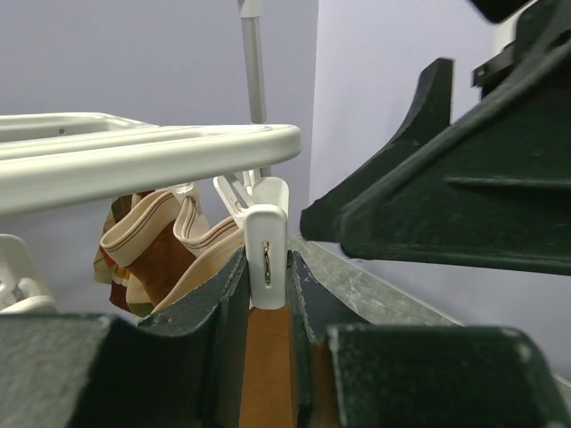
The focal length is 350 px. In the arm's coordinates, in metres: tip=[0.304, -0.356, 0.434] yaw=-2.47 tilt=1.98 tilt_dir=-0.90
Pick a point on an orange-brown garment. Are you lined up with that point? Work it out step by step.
Orange-brown garment: at (268, 374)
Spot straight below the gripper: (270, 257)
Error right in the image: about -0.004 m
Error up in the image: about 0.032 m, ignoring height (the point only appears below the landing spot because of the viewpoint)
Image right, in the arm's axes = (cos(yaw), sin(yaw)) = (cos(-2.47), sin(-2.47)) = (-0.783, -0.622)
Image up, in the arm's axes = (-sin(yaw), cos(yaw)) = (0.622, -0.783)
Move = error right * image right + error up * image up = -0.004 * (-0.783, -0.622) + 0.032 * (0.622, -0.783) = (0.023, -0.023) m
New position = tip + move = (0.304, -0.356) + (0.023, -0.023) = (0.327, -0.379) m
Length of the move = sqrt(0.023^2 + (-0.023)^2) = 0.033 m
Lined up (within 0.02 m)? 0.033 >= 0.02, so no
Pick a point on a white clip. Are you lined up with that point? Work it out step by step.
White clip: at (266, 230)
Spot straight below the gripper: (270, 257)
Error right in the image: about 0.000 m
Error up in the image: about -0.019 m, ignoring height (the point only appears above the landing spot because of the viewpoint)
Image right, in the arm's axes = (cos(yaw), sin(yaw)) = (cos(-2.47), sin(-2.47)) = (-0.783, -0.622)
Image up, in the arm's axes = (-sin(yaw), cos(yaw)) = (0.622, -0.783)
Move = error right * image right + error up * image up = 0.000 * (-0.783, -0.622) + (-0.019) * (0.622, -0.783) = (-0.012, 0.015) m
New position = tip + move = (0.304, -0.356) + (-0.012, 0.015) = (0.292, -0.341) m
Length of the move = sqrt((-0.012)^2 + 0.015^2) = 0.019 m
Lined up (within 0.02 m)? 0.019 < 0.02, so yes
